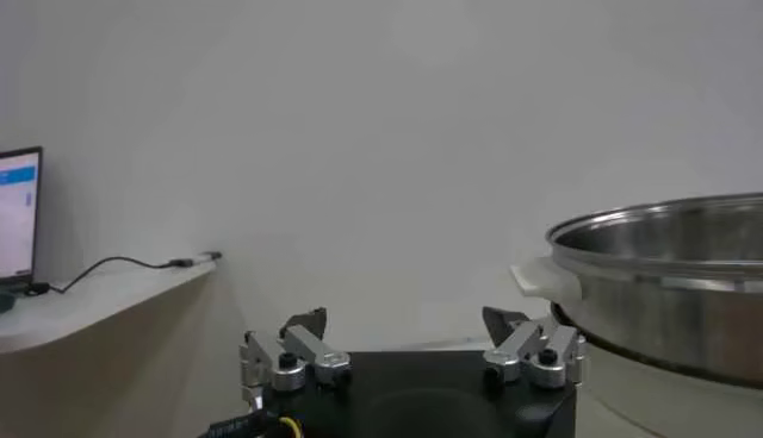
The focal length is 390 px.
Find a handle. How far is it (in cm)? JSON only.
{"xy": [544, 280], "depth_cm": 32.5}
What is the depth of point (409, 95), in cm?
64.4
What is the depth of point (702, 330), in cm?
23.1
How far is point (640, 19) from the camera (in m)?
0.597
